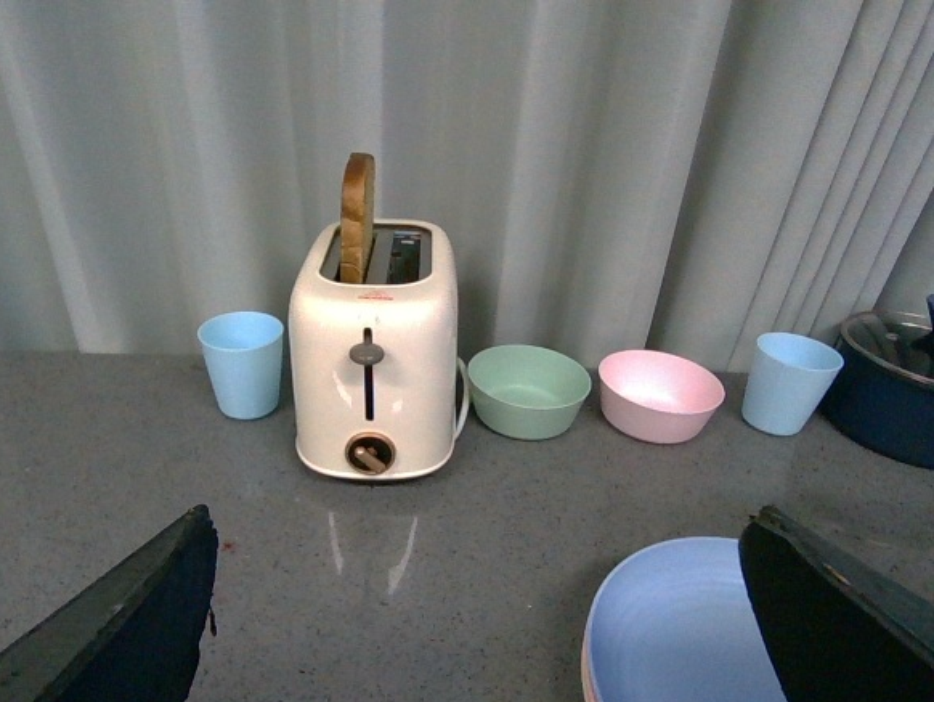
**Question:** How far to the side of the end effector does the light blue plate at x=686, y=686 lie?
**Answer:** 6 in right.

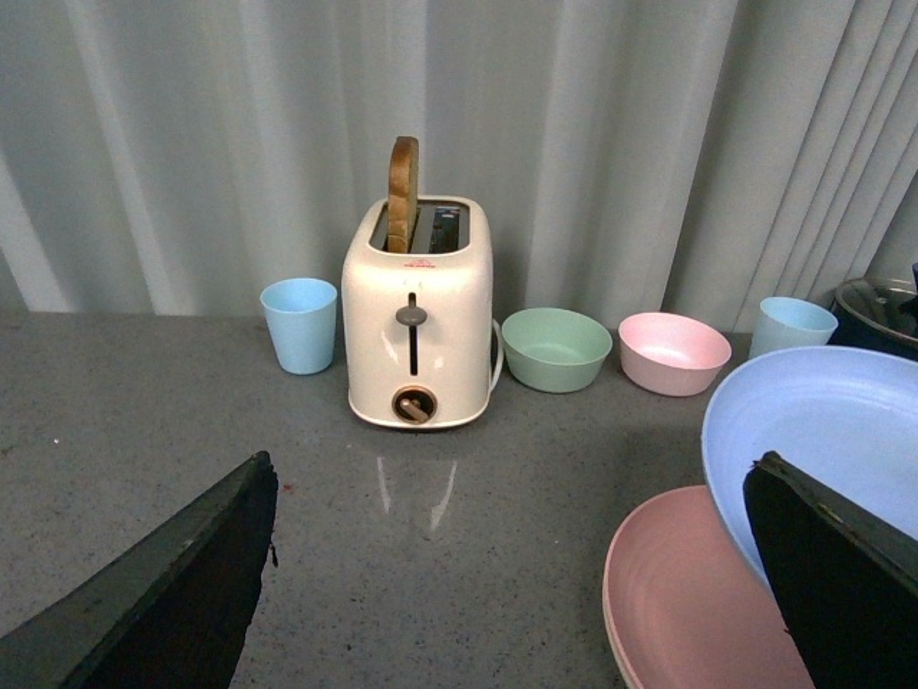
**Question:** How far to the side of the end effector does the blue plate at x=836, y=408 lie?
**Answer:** 8 in right.

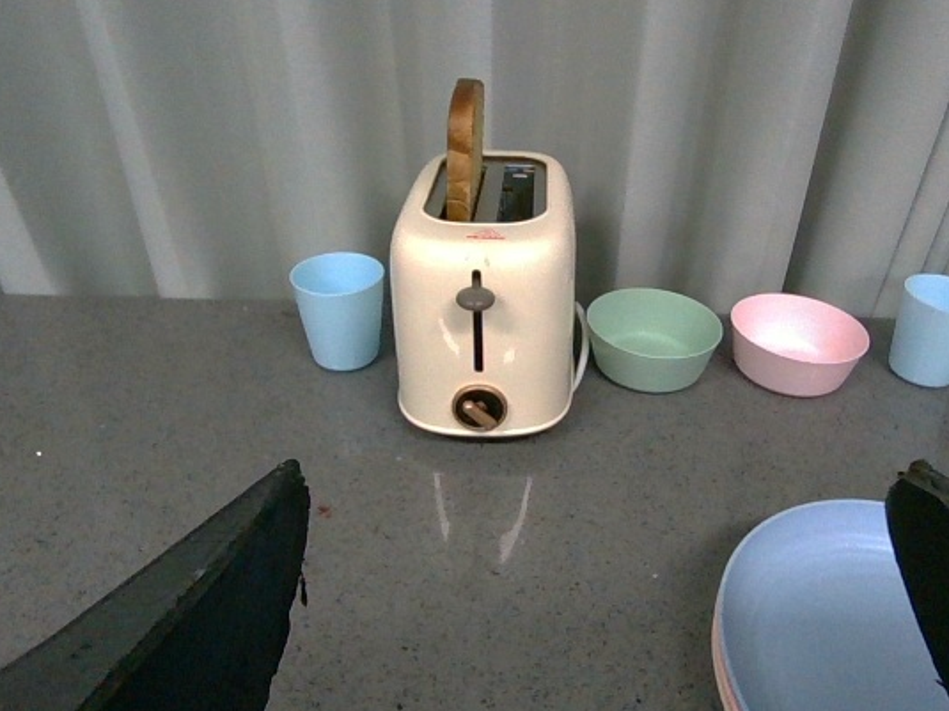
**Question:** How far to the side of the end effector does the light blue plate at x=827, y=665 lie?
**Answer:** 6 in right.

